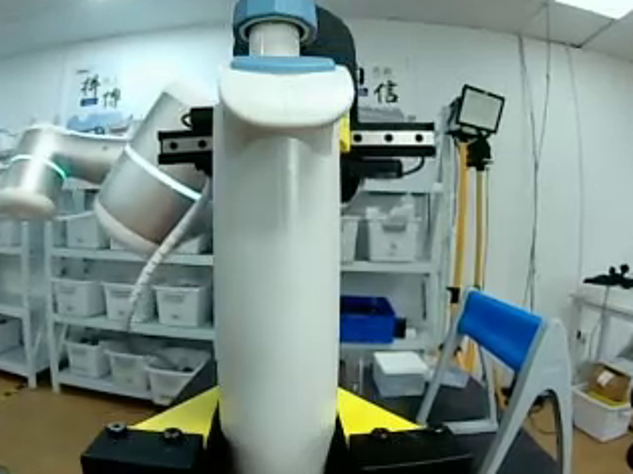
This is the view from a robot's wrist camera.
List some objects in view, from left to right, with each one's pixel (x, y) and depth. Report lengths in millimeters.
1. white plastic bin: [73, 298], 2369 mm
2. white plastic bin: [83, 231], 2436 mm
3. white plastic bin: [85, 358], 2438 mm
4. white plastic bin: [115, 294], 2356 mm
5. white plastic bin: [183, 304], 2330 mm
6. white plastic bin: [350, 223], 2112 mm
7. blue plastic bin: [370, 320], 2105 mm
8. white plastic bin: [394, 235], 2108 mm
9. white plastic bin: [601, 420], 1643 mm
10. cardboard box: [607, 384], 1708 mm

